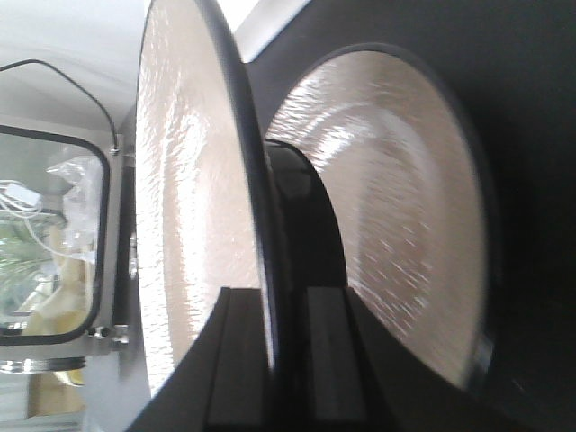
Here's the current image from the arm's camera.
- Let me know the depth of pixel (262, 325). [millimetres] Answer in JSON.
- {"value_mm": 91}
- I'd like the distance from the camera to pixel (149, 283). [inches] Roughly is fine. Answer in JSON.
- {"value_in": 11}
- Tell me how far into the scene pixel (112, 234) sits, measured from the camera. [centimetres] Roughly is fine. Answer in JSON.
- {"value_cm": 89}
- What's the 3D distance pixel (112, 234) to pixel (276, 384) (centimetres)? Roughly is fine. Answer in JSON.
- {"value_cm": 88}
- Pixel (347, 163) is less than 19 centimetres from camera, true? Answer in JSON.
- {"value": false}
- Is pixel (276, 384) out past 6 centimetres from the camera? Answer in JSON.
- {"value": true}
